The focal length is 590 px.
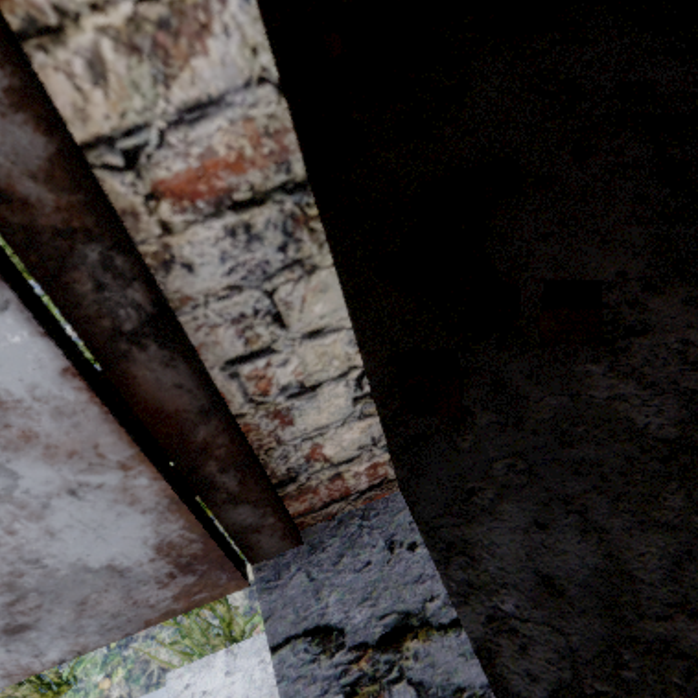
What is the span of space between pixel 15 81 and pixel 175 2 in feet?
0.49

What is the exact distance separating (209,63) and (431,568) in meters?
0.76

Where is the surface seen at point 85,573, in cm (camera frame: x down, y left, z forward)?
(33, 38, 86)

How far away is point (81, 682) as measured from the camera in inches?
86.4

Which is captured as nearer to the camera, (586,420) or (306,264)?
(306,264)

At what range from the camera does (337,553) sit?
39.7 inches

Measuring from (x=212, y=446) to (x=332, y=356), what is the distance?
0.69ft

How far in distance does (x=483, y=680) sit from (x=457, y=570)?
183mm

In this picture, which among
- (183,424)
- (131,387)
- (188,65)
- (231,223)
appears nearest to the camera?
(188,65)

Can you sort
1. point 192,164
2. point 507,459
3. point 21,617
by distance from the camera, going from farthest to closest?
point 507,459 > point 21,617 > point 192,164

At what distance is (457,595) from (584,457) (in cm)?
36

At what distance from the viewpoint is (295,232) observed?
728 mm

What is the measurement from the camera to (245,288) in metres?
0.75

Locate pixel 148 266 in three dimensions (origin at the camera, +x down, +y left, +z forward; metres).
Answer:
(-0.08, 0.22, 0.70)

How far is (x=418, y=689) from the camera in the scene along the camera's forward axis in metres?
0.80

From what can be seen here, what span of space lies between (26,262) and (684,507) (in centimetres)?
99

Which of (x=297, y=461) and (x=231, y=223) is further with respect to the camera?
(x=297, y=461)

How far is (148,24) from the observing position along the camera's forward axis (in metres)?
0.58

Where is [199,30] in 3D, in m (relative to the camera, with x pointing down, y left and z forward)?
(-0.28, 0.13, 0.59)

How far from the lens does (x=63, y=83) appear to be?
590 mm

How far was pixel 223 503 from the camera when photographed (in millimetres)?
920

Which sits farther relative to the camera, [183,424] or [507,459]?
[507,459]

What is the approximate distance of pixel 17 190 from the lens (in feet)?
1.96
